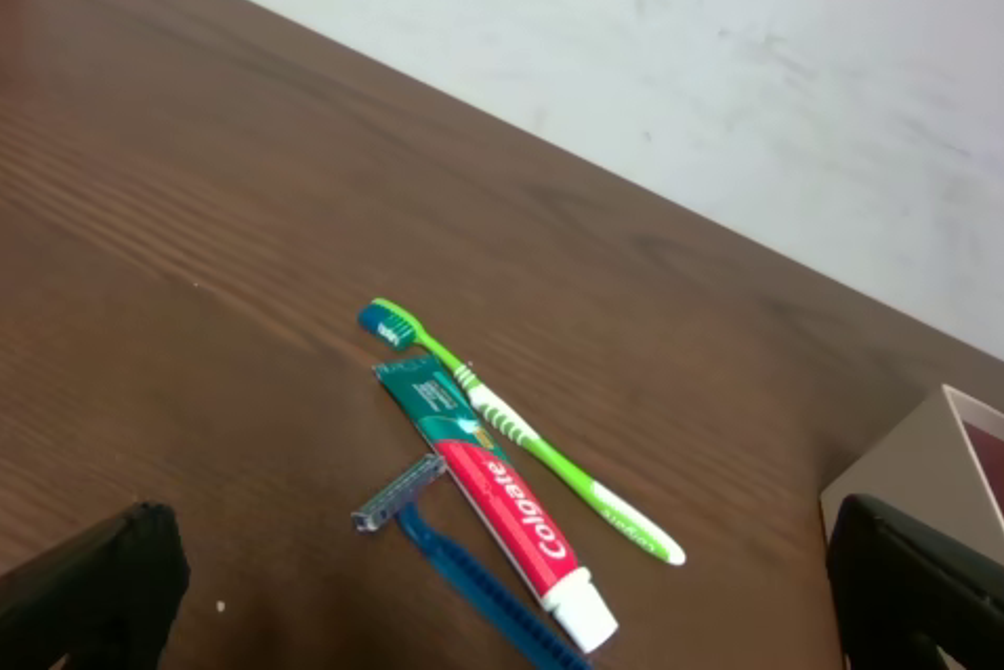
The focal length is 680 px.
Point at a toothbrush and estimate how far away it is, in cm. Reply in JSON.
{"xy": [385, 316], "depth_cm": 33.3}
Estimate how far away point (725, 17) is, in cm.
51.2
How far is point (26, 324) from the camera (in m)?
0.267
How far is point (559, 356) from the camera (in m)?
0.377
